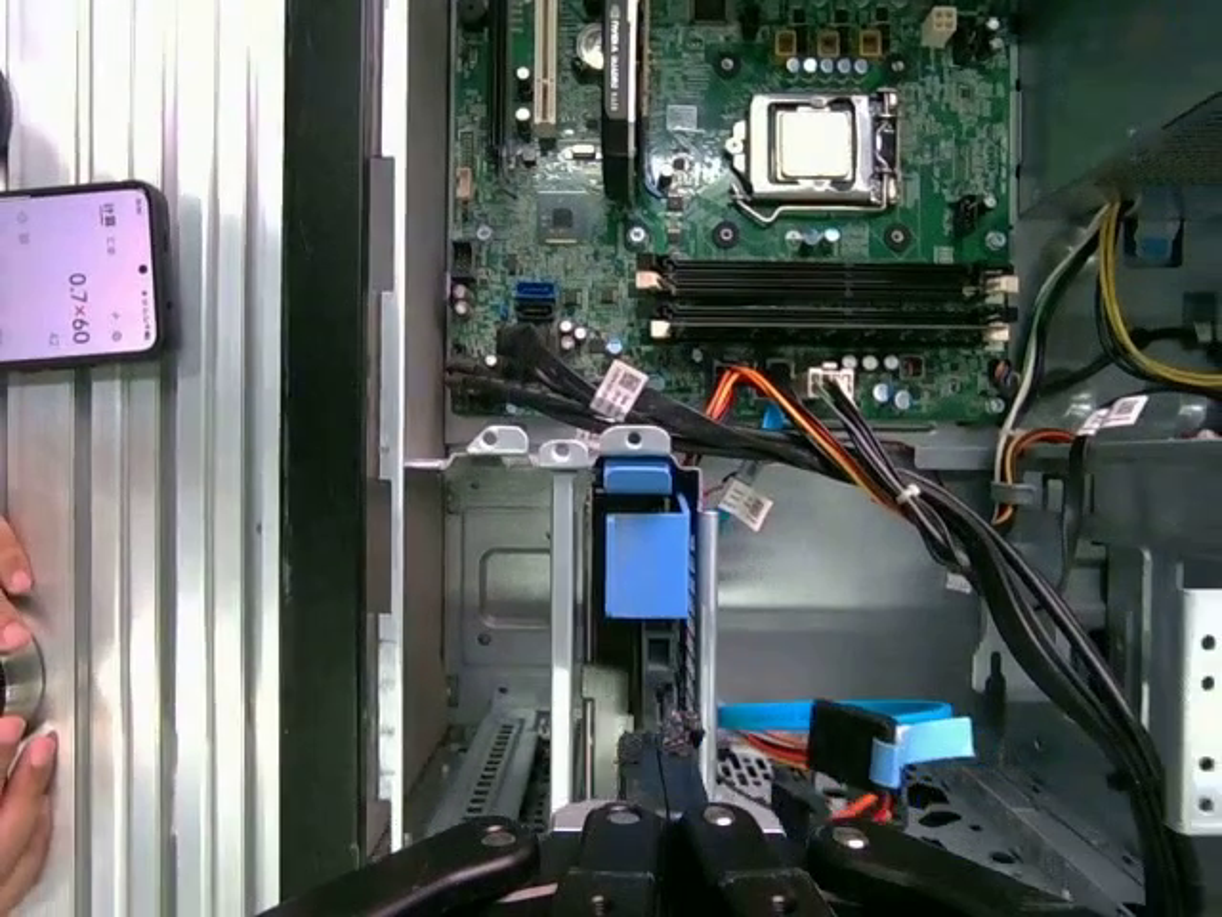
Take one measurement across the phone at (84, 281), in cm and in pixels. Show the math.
Real size ≈ 7.8 cm
Edge pixels: (84, 184), (84, 360)
Size in the image = 360 - 184 = 176 px
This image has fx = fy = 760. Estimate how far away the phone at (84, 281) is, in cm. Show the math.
Distance = focal length * real size / size in the image = 760 * 7.8 / 176 = 33.7 cm
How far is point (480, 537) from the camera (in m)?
0.34
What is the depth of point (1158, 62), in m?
0.25
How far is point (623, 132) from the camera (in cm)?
26.0
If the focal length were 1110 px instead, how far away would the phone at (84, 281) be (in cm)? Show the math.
Distance = focal length * real size / size in the image = 1110 * 7.8 / 176 = 49.2 cm
